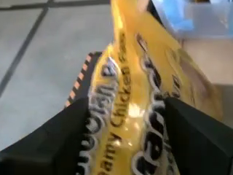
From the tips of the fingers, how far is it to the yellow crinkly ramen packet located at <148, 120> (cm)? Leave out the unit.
2.2

